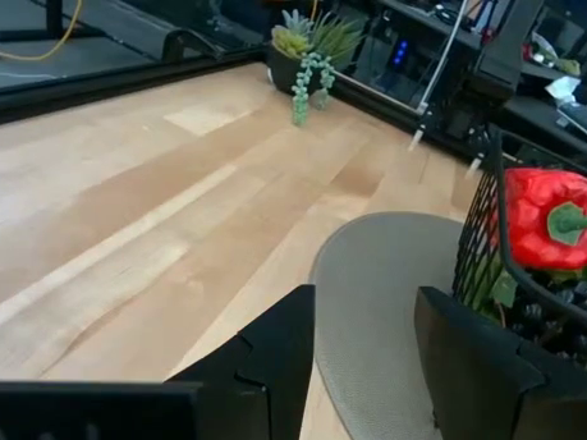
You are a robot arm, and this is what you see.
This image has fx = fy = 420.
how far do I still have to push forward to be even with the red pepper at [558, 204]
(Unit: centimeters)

About 16.9 centimetres

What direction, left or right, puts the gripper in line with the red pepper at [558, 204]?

Right

